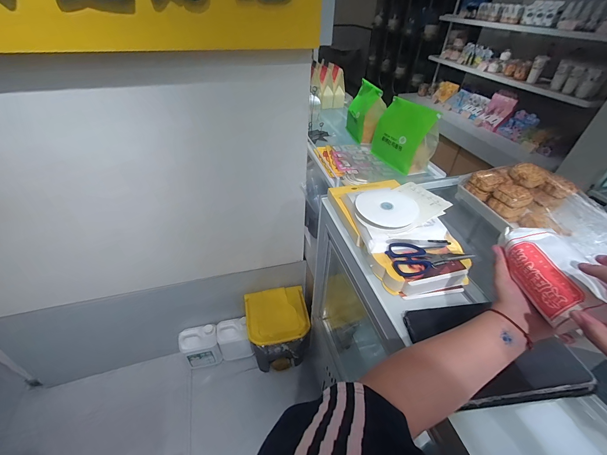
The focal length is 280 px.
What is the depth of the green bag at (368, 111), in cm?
113.8
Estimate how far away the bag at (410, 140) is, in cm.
95.0
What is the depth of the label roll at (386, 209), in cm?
65.1
